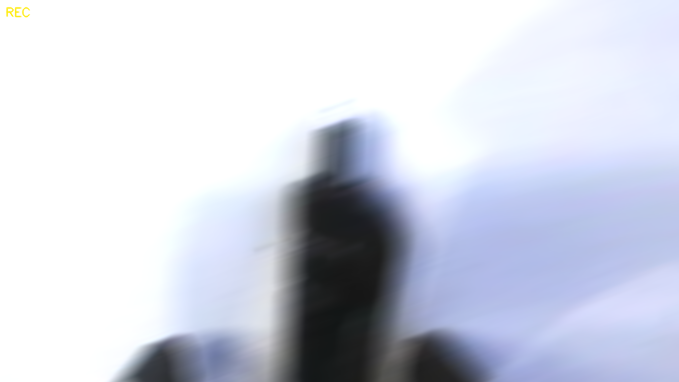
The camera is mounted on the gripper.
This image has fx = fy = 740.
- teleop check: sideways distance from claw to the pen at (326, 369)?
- Right 0.005m
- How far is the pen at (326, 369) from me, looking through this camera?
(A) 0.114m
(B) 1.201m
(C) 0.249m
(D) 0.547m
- A
